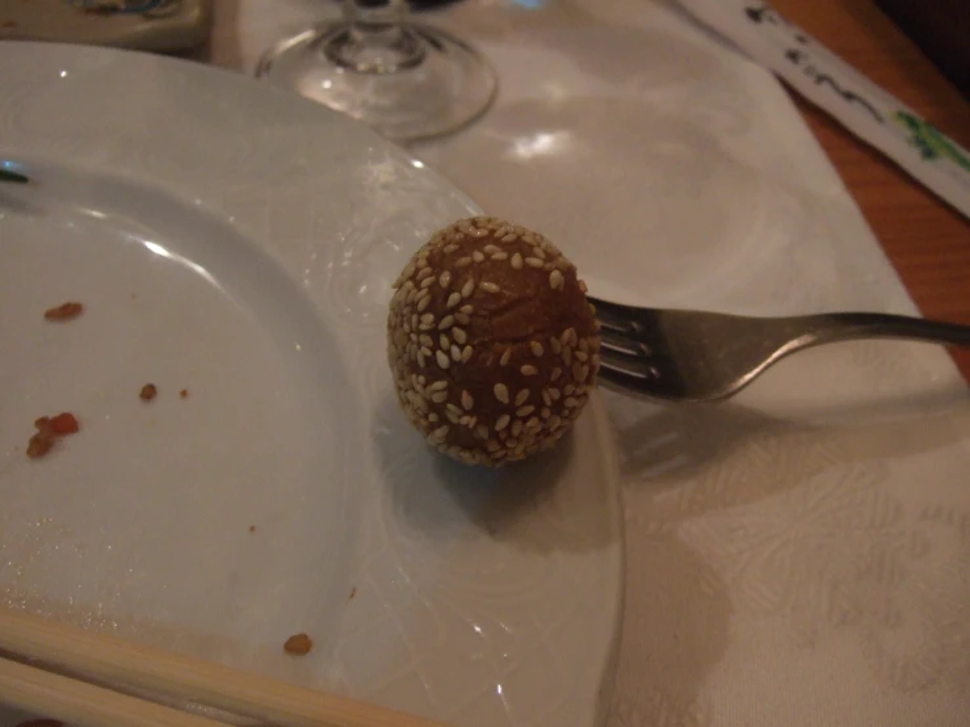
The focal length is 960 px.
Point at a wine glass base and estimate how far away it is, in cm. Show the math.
Position in the image: (382, 84)
Opposite edges: (259, 63), (492, 95)
Span in the image = √((492 - 259)² + (95 - 63)²) = 235 px
True span ≈ 7.2 cm
Depth = focal length · true span / span in the image = 960 · 7.2 / 235 = 29.4 cm
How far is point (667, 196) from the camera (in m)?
0.267
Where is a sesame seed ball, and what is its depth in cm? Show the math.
Position in the image: (492, 343)
Opposite edges: (479, 217), (503, 463)
Span in the image = √((503 - 479)² + (463 - 217)²) = 247 px
True span ≈ 4.4 cm
Depth = focal length · true span / span in the image = 960 · 4.4 / 247 = 17.1 cm
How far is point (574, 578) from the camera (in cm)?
16.7
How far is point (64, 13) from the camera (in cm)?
27.0
